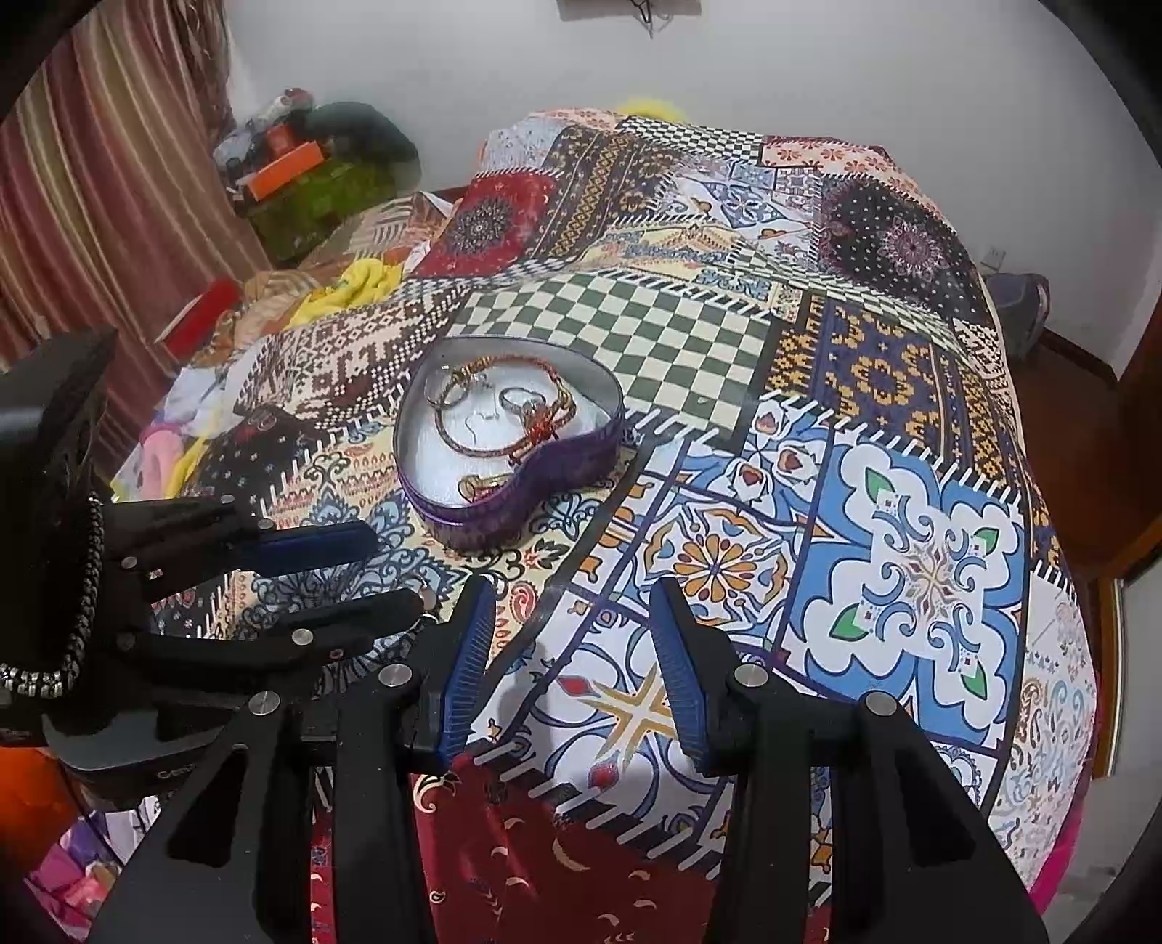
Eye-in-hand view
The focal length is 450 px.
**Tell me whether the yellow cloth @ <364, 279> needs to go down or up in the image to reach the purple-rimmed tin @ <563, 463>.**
down

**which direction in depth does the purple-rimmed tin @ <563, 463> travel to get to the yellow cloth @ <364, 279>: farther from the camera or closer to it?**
farther

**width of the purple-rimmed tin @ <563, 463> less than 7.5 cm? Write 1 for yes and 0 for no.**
0

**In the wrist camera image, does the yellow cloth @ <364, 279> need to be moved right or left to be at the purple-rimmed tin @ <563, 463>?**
right

